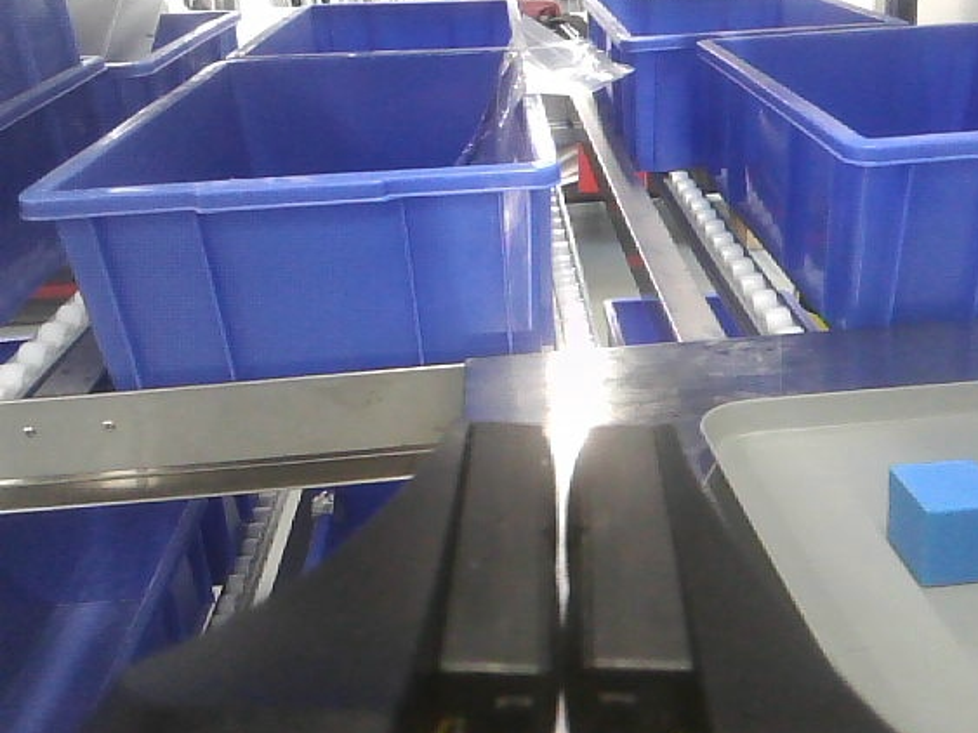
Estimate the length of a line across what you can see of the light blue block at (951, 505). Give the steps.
Physical size ≈ 4.2 cm
Endpoints: (951, 461), (951, 584)
Size in the image = 584 − 461 = 123 px
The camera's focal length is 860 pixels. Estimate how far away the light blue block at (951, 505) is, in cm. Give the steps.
Distance from the camera = focal length × physical size / size in the image = 860 × 4.2 / 123 = 29.4 cm
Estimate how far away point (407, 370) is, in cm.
64.2
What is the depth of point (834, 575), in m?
0.361
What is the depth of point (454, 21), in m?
1.247
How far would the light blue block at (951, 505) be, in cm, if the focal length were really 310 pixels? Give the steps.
Distance from the camera = focal length × physical size / size in the image = 310 × 4.2 / 123 = 10.6 cm
